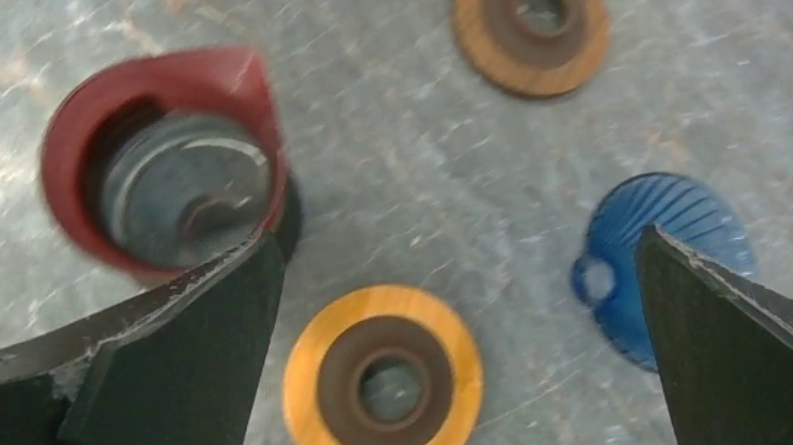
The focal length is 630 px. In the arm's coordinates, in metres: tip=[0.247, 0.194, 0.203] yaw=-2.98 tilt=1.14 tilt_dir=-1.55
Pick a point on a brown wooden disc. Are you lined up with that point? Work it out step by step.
Brown wooden disc: at (538, 62)
Where the gripper would land, going straight down: (351, 286)
Offset right in the image ~ 0.102 m
Offset up in the image ~ 0.132 m
Image right, in the arm's axes = (cos(yaw), sin(yaw)) = (cos(-2.98), sin(-2.98)) = (-0.987, -0.161)
Image up, in the arm's axes = (-sin(yaw), cos(yaw)) = (0.161, -0.987)
Move = offset right * image right + offset up * image up = 0.102 * (-0.987, -0.161) + 0.132 * (0.161, -0.987) = (-0.079, -0.147) m
Goal = tip + move = (0.247, 0.194) + (-0.079, -0.147) = (0.168, 0.047) m
Distance to move = sqrt((-0.079)**2 + (-0.147)**2) = 0.167 m
Lined up (within 0.02 m)? 0.167 >= 0.02, so no
